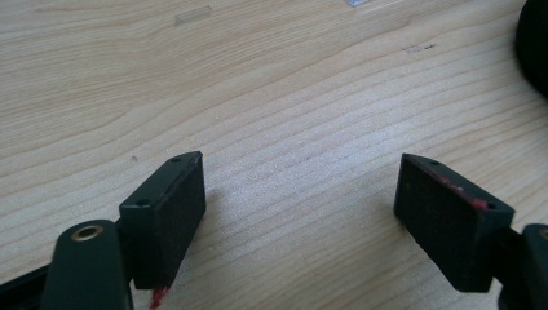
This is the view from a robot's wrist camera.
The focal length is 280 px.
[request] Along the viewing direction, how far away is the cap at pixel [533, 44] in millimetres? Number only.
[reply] 136
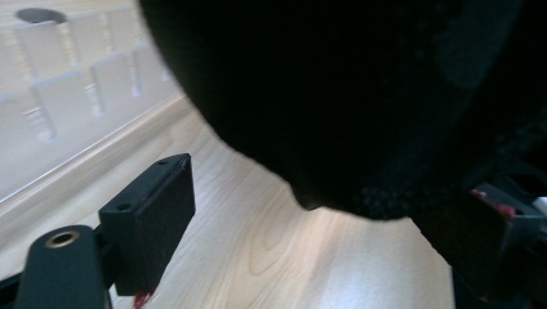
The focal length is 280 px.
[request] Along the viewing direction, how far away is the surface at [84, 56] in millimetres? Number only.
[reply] 254
